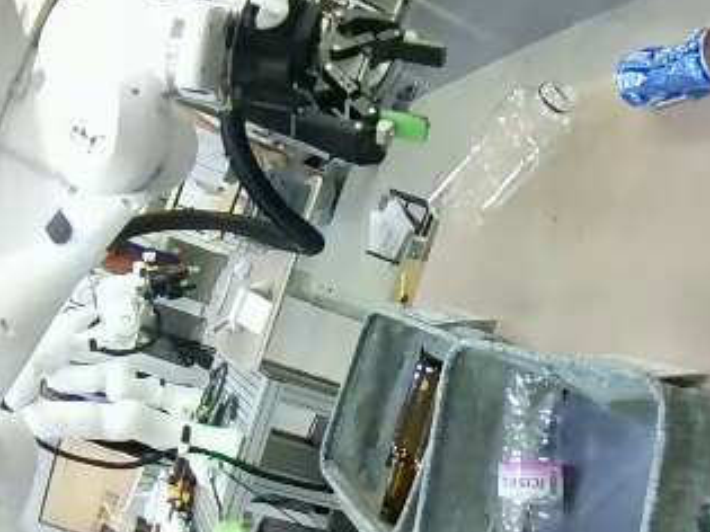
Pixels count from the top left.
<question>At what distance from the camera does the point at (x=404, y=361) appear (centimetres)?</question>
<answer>99.3</answer>
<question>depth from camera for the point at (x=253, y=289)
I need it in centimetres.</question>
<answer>243.0</answer>
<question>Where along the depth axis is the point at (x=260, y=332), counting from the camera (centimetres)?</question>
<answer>227.6</answer>
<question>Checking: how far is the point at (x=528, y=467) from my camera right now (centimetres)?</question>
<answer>63.9</answer>
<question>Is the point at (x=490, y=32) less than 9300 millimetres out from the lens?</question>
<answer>Yep.</answer>
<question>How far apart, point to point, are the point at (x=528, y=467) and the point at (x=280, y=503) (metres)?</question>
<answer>2.201</answer>
